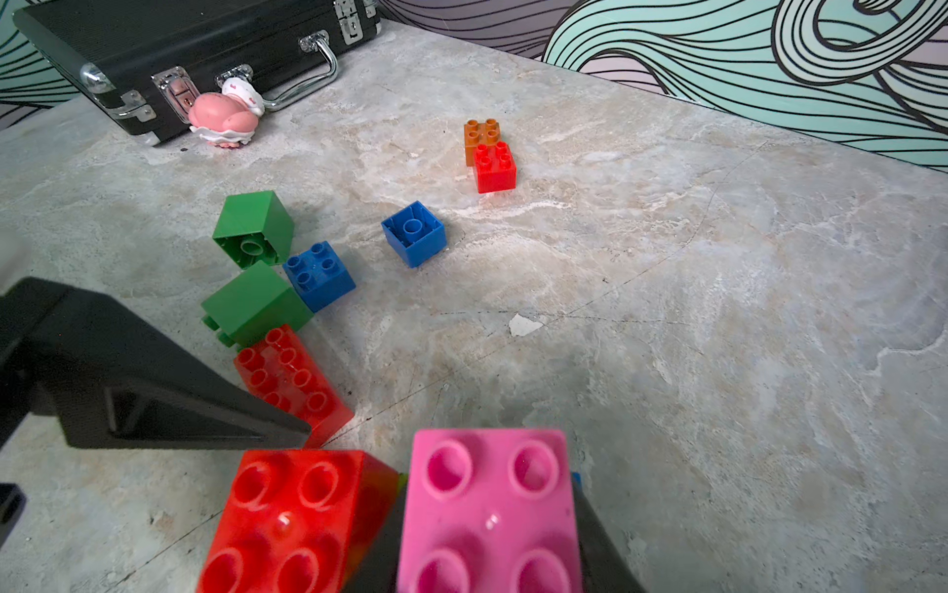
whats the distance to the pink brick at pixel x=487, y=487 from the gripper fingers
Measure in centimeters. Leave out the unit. 3.2
